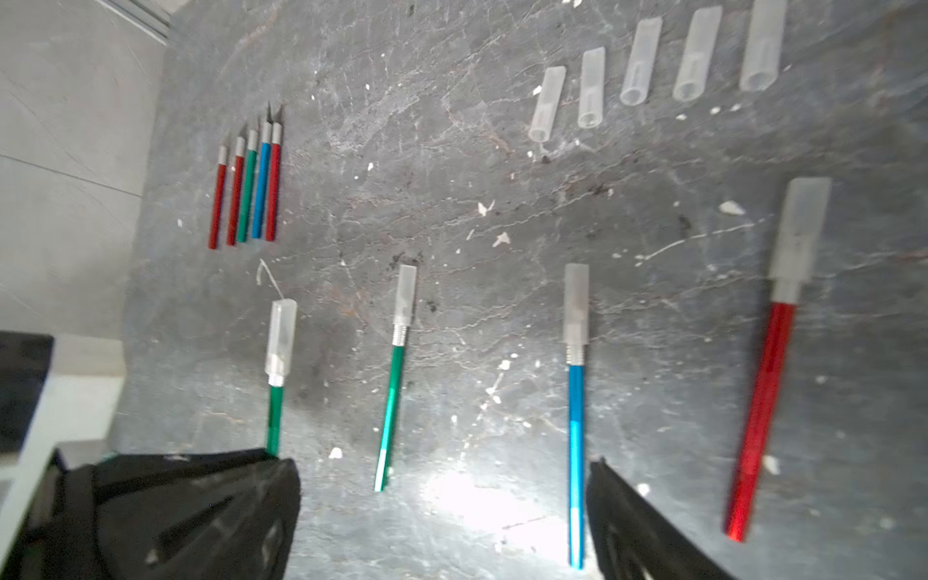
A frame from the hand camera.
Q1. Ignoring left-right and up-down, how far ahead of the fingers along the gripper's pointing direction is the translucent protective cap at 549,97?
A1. 16.4 centimetres

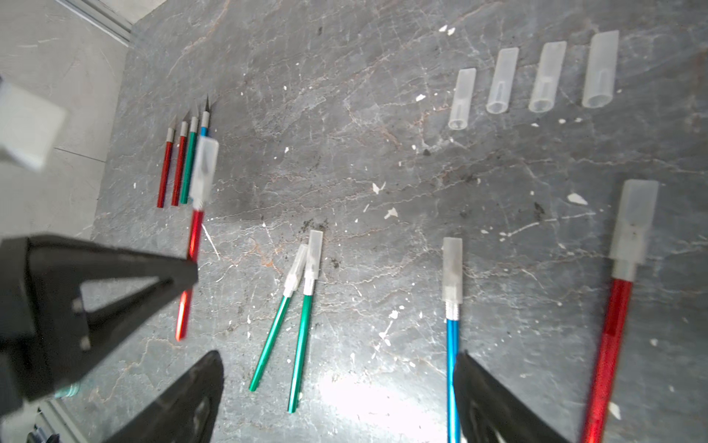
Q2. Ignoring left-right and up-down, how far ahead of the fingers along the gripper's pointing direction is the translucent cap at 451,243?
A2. 8.6 centimetres

